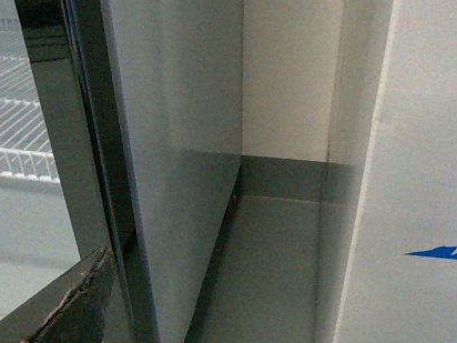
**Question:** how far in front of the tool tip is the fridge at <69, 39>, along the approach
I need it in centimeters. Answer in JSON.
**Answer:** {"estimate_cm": 18.2}

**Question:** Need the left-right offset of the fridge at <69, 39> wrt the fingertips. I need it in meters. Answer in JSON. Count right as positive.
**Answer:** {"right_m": -0.113}

